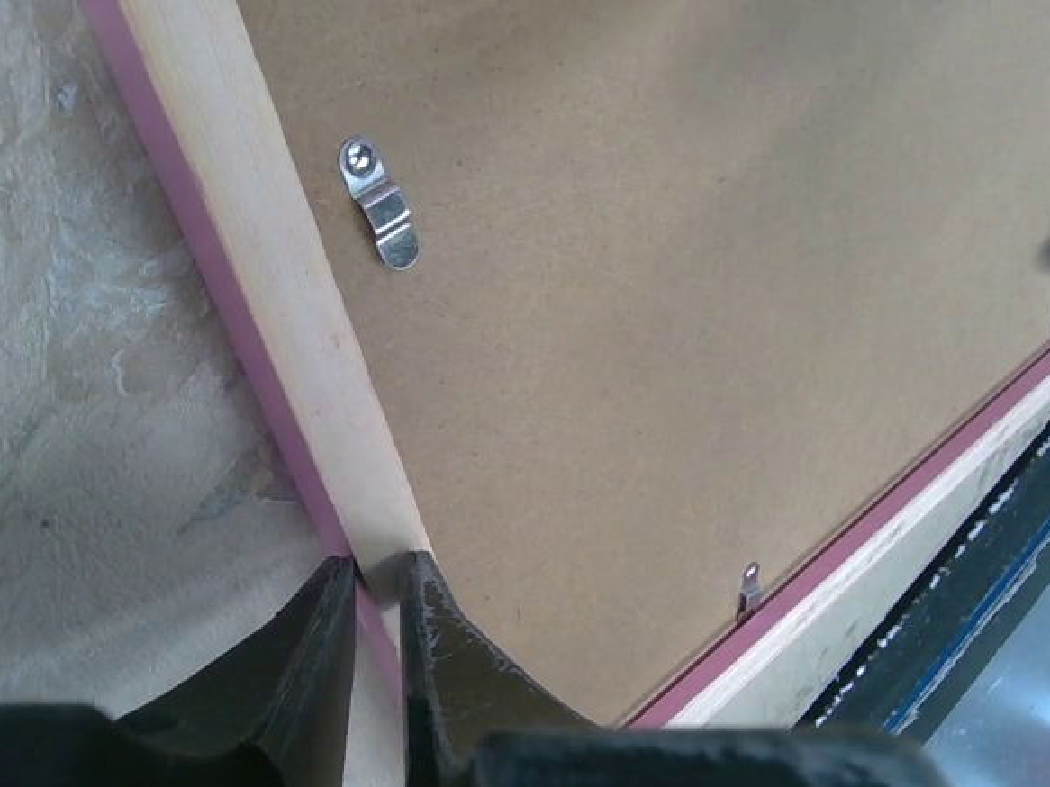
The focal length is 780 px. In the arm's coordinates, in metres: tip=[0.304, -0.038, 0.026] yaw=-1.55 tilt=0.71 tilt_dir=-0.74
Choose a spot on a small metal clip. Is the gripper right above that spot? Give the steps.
Small metal clip: at (368, 184)
Spot straight below the gripper: (340, 535)
Error right in the picture ≈ 0.006 m
Error up in the picture ≈ 0.070 m
Picture right, in the arm's axes = (cos(yaw), sin(yaw)) = (cos(-1.55), sin(-1.55)) = (0.021, -1.000)
Picture up, in the arm's axes = (-sin(yaw), cos(yaw)) = (1.000, 0.021)
Move = error right × picture right + error up × picture up = 0.006 × (0.021, -1.000) + 0.070 × (1.000, 0.021) = (0.070, -0.005) m
Target = tip + move = (0.304, -0.038) + (0.070, -0.005) = (0.374, -0.043) m
Distance to move = √(0.070² + (-0.005)²) = 0.070 m
Lined up (within 0.02 m)? 0.070 ≥ 0.02, so no
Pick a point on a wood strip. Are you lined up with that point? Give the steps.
Wood strip: at (840, 577)
Spot straight below the gripper: (340, 535)
Error right in the picture ≈ 0.190 m
Error up in the picture ≈ -0.062 m
Picture right, in the arm's axes = (cos(yaw), sin(yaw)) = (cos(-1.55), sin(-1.55)) = (0.021, -1.000)
Picture up, in the arm's axes = (-sin(yaw), cos(yaw)) = (1.000, 0.021)
Move = error right × picture right + error up × picture up = 0.190 × (0.021, -1.000) + (-0.062) × (1.000, 0.021) = (-0.058, -0.191) m
Target = tip + move = (0.304, -0.038) + (-0.058, -0.191) = (0.246, -0.229) m
Distance to move = √((-0.058)² + (-0.191)²) = 0.200 m
Lined up (within 0.02 m)? 0.200 ≥ 0.02, so no
